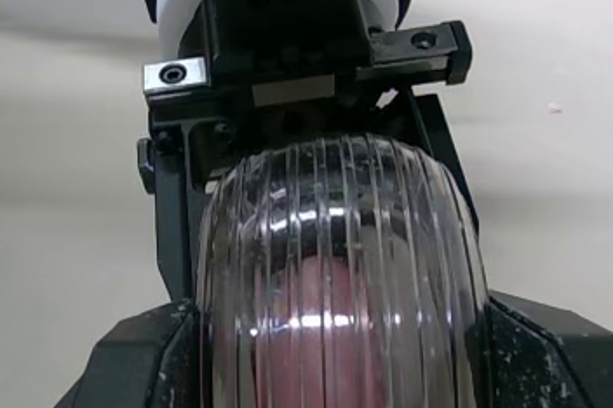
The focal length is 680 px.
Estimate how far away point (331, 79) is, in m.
0.151
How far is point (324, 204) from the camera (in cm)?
10.3
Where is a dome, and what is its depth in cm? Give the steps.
Pixel: (338, 374)
Edge pixels: (200, 372), (485, 351)
Apparent span = √((485 − 200)² + (372 − 351)²) = 286 px
True span ≈ 4.1 cm
Depth = focal length × true span ÷ apparent span = 680 × 4.1 ÷ 286 = 9.7 cm
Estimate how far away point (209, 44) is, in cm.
15.1
